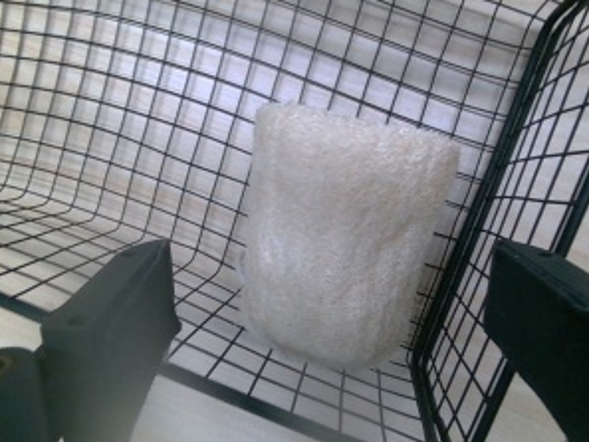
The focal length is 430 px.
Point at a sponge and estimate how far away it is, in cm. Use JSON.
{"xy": [348, 183], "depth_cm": 11.8}
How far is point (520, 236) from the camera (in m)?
0.17
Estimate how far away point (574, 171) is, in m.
0.17
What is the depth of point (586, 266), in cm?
17.0
